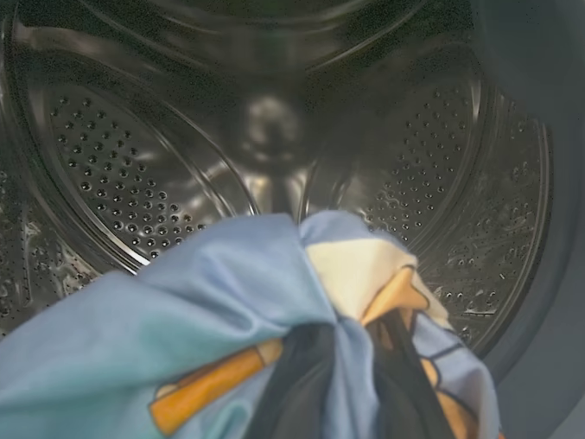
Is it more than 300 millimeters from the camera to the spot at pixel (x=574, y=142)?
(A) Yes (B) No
(B) No

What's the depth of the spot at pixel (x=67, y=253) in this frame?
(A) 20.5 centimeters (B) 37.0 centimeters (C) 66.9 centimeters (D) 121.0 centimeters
(B) 37.0 centimeters

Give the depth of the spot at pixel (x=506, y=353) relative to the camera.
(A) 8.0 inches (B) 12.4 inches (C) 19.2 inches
(A) 8.0 inches

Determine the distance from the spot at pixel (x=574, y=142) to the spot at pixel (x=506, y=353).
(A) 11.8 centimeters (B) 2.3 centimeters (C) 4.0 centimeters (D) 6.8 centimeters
(A) 11.8 centimeters

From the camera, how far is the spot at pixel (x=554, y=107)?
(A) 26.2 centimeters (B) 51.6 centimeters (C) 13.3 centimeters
(C) 13.3 centimeters

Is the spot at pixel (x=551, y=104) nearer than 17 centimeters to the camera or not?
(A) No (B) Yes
(B) Yes

